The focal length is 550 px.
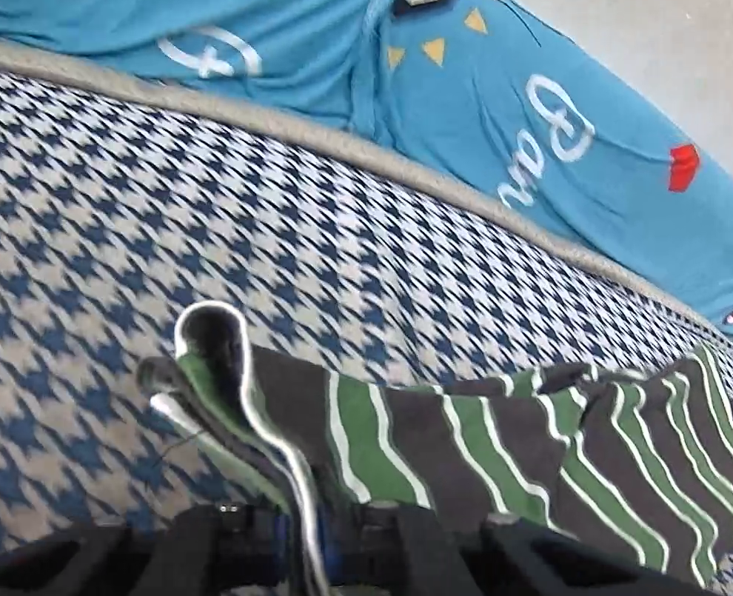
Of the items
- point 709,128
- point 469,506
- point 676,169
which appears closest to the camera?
point 469,506

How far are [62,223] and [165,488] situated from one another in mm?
142

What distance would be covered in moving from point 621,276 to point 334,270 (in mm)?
354

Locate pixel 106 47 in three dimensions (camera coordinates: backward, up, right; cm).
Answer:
(-33.6, 18.7, -18.1)

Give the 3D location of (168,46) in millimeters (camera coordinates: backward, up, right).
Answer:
(-354, 187, -138)

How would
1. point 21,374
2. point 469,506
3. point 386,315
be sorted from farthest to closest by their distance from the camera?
point 386,315 > point 469,506 > point 21,374

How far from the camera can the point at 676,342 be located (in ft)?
1.677

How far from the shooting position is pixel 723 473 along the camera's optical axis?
34.3 centimetres

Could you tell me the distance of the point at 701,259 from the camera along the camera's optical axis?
56.7 cm

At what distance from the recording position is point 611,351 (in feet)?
1.333

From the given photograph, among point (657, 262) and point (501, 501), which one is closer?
point (501, 501)

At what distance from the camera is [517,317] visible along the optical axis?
368 millimetres

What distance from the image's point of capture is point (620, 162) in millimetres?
483

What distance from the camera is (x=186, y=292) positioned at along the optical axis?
0.246m

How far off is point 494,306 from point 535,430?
10.6 centimetres

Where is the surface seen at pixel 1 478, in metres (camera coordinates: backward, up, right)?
(-0.148, -0.059, -0.122)

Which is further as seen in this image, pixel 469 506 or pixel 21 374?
pixel 469 506

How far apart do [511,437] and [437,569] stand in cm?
20.6

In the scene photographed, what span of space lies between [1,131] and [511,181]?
39.5 cm

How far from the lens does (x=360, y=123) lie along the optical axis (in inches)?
16.21

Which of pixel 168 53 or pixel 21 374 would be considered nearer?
pixel 21 374

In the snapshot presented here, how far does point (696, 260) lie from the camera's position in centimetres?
56.7

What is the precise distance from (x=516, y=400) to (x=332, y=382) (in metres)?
0.110
